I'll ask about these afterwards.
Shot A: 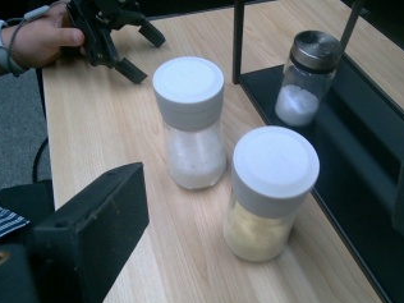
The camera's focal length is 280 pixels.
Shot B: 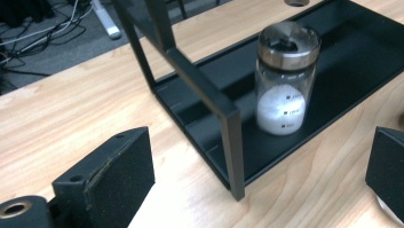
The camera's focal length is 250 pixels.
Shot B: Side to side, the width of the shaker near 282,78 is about 55 mm.
